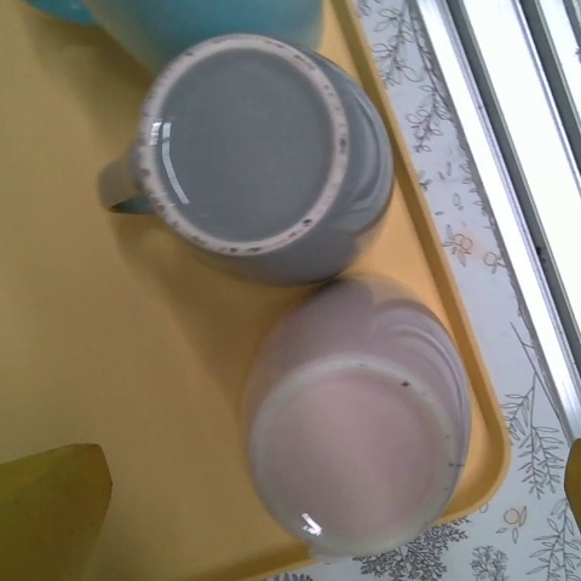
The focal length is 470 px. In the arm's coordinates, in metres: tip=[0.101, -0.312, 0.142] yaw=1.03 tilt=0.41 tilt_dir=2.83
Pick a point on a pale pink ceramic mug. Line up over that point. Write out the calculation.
Pale pink ceramic mug: pixel (354, 448)
Where the gripper would land: (344, 425)
Gap right in the image ≈ 0.002 m
Gap up in the image ≈ -0.006 m
Image right, in the arm's axes = (cos(yaw), sin(yaw)) = (cos(1.03), sin(1.03)) = (0.515, 0.857)
Image up, in the arm's axes = (-sin(yaw), cos(yaw)) = (-0.857, 0.515)
Move = gap right * image right + gap up * image up = 0.002 * (0.515, 0.857) + (-0.006) * (-0.857, 0.515) = (0.006, -0.001) m
Goal = tip + move = (0.101, -0.312) + (0.006, -0.001) = (0.107, -0.313) m
Length of the move = sqrt(0.006^2 + (-0.001)^2) = 0.006 m
Already lined up (within 0.02 m)? 0.006 < 0.02, so yes
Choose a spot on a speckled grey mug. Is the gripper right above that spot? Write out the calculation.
Speckled grey mug: pixel (251, 145)
Where the gripper would land: (344, 425)
Gap right in the image ≈ -0.022 m
Gap up in the image ≈ 0.068 m
Image right, in the arm's axes = (cos(yaw), sin(yaw)) = (cos(1.03), sin(1.03)) = (0.515, 0.857)
Image up, in the arm's axes = (-sin(yaw), cos(yaw)) = (-0.857, 0.515)
Move = gap right * image right + gap up * image up = -0.022 * (0.515, 0.857) + 0.068 * (-0.857, 0.515) = (-0.070, 0.016) m
Goal = tip + move = (0.101, -0.312) + (-0.070, 0.016) = (0.031, -0.296) m
Length of the move = sqrt((-0.070)^2 + 0.016^2) = 0.072 m
Lined up (within 0.02 m)? 0.072 >= 0.02, so no
